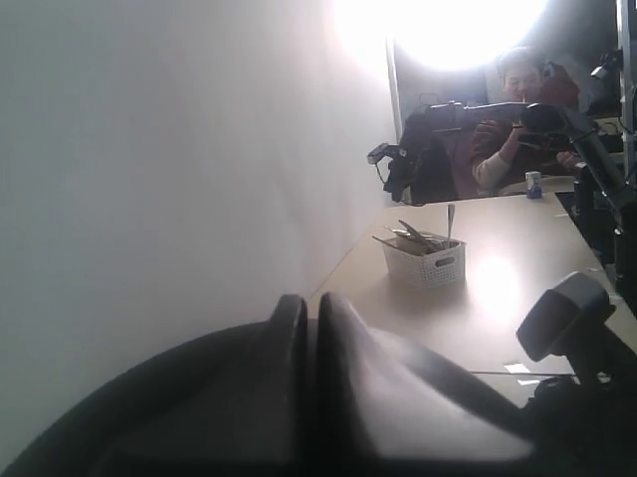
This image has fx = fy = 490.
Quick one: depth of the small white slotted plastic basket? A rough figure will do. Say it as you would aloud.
One thousand twenty-one millimetres.
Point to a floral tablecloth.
Can't see any floral tablecloth.
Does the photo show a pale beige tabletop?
Yes.
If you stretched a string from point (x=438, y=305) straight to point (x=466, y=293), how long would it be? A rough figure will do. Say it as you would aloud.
Sixty-eight millimetres.
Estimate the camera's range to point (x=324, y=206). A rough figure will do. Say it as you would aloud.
One thousand two hundred twenty-five millimetres.
